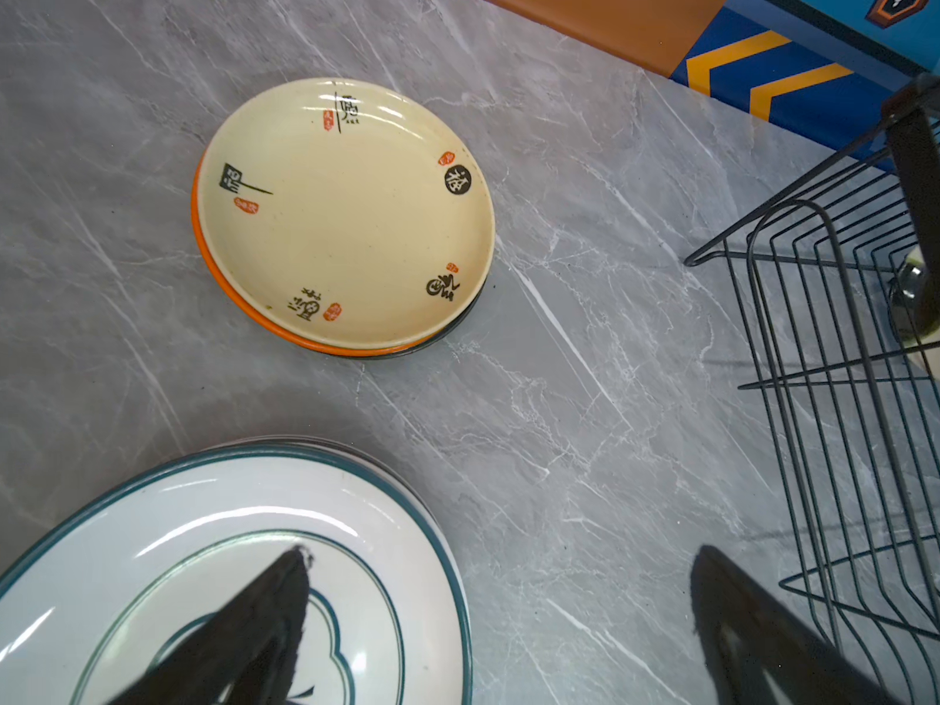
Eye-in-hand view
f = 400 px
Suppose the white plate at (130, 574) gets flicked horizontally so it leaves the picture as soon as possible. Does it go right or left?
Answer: Left.
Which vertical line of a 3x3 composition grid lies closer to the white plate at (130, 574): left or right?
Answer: Left.
